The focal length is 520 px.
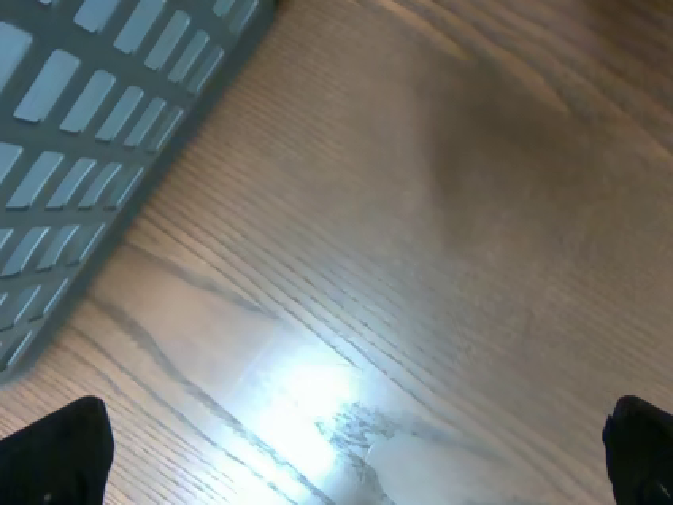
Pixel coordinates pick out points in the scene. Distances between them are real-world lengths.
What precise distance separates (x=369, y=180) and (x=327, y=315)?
0.081 metres

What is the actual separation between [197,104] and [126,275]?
0.117 m

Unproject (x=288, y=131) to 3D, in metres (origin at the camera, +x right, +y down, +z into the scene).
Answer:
(-0.028, -0.071, 0.303)

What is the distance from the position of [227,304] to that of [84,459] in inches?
8.64

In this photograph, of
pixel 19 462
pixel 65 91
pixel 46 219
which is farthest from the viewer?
pixel 46 219

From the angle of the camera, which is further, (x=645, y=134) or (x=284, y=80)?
(x=284, y=80)

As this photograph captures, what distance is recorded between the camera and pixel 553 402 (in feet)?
0.908

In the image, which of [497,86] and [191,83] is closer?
[191,83]

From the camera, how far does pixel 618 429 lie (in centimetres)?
8.8

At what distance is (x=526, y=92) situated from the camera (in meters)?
0.278

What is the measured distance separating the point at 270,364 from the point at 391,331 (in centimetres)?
7.4

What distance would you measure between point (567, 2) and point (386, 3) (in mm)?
99

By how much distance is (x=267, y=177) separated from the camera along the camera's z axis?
305 mm

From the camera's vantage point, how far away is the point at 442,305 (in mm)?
287

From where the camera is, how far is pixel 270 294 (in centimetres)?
30.5

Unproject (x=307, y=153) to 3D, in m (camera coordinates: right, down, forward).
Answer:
(-0.017, -0.058, 0.301)

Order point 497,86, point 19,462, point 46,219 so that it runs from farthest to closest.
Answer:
point 497,86 > point 46,219 > point 19,462

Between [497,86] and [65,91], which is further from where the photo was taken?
[497,86]

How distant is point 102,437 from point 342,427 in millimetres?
216

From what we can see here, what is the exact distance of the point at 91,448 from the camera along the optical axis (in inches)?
3.71

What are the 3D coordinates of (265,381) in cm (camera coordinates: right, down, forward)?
(-4.1, 7.6, 30.6)

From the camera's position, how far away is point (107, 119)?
8.43 inches

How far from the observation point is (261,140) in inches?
12.03
